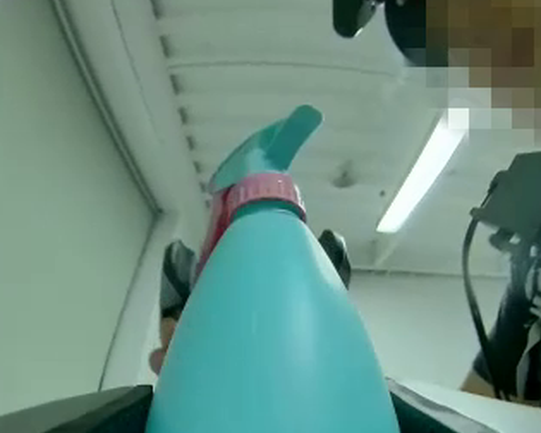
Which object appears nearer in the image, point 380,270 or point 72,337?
point 72,337

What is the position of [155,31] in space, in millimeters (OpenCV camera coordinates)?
(-622, -1055, 1258)

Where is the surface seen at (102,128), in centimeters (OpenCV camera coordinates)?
(-93.7, -52.7, 129.8)

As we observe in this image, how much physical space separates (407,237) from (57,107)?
9.632 feet

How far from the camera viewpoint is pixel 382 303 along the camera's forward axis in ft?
8.574

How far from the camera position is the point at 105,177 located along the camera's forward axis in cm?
135.8

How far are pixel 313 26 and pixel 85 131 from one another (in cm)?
131.5

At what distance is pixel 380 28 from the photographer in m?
1.237

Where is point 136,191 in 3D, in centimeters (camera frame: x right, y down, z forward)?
(-94.4, -19.6, 172.3)

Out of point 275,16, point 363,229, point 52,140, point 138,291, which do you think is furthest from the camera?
point 363,229

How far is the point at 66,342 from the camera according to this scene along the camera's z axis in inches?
37.97

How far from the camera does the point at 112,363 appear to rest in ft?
4.363

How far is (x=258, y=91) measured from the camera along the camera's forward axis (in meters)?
1.607

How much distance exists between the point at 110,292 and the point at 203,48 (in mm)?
1562

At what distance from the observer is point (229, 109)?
5.604ft

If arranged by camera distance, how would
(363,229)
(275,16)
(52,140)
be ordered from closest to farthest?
(52,140)
(275,16)
(363,229)

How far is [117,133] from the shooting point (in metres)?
1.410

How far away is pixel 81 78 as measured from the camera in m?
1.086

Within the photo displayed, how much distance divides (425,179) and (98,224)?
6.420 ft

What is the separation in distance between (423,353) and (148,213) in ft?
9.662

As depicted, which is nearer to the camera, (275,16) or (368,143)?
(275,16)

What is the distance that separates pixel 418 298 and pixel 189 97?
295.8 centimetres

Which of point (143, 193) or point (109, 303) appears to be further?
point (143, 193)
